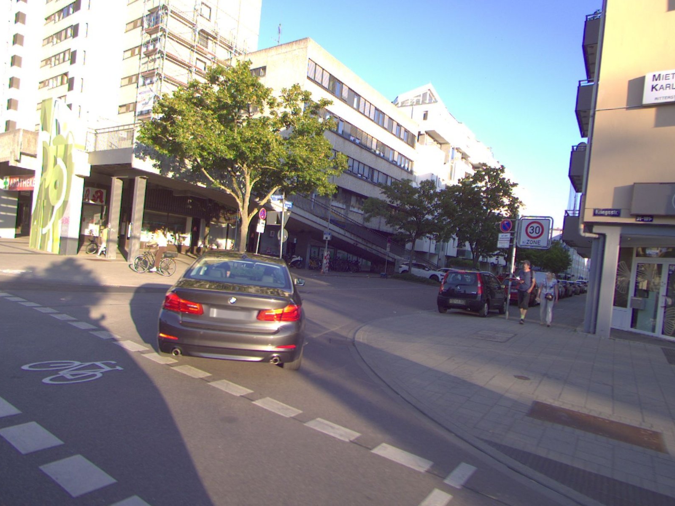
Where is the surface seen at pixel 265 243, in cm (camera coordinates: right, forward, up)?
(-660, 3819, 79)

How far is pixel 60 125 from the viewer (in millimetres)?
22451

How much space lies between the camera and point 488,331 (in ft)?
34.8

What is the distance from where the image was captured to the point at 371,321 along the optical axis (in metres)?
11.4

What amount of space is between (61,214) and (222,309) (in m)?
21.9

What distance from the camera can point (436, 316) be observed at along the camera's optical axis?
13.5 metres

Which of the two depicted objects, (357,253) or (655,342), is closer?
(655,342)

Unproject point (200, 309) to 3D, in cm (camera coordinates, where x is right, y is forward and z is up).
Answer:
(-147, 443, -58)

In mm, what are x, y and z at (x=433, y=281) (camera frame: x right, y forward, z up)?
(8222, 35714, -2346)

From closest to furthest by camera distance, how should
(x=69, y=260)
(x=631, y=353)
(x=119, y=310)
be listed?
(x=119, y=310)
(x=631, y=353)
(x=69, y=260)

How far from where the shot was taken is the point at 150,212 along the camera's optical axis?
33.8 m

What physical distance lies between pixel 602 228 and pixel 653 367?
441cm

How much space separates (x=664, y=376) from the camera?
7139mm

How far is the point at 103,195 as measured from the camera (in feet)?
95.2

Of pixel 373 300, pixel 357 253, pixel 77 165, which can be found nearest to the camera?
pixel 373 300

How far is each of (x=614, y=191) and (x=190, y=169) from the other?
60.6 feet

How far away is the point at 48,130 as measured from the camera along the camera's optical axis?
23262mm

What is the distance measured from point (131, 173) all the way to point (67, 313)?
15.7 m

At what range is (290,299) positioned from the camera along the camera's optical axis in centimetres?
484

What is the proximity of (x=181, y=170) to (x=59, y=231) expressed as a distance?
24.2 ft

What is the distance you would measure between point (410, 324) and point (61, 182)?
20578mm

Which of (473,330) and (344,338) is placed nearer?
(344,338)

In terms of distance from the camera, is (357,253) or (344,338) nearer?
(344,338)
